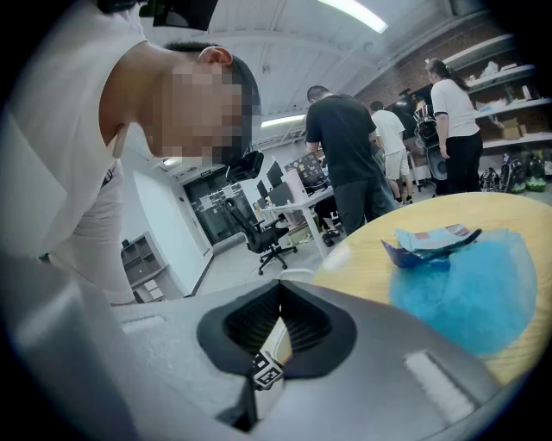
depth from camera for the point at (310, 263)
Use feet. Leave out the unit.
5.0
what depth is the point at (260, 201) at
Use feet. Leave out the unit.
9.5
What's the additional depth of the point at (189, 189) compared with the point at (391, 138)? Use feet. Leave out the unit.
8.6
Is the point at (309, 192) more than 2 feet from where the picture was taken? Return a boolean.
True
Taking 4 feet as the threshold, is the point at (265, 270) beyond it from the camera? Return a boolean.
True
Let me check the distance from the point at (287, 129) to the point at (391, 138). Use feet. Leave out the unit.
10.1
Depth to the point at (287, 129), please. Use feet. Leave out the unit.
11.8
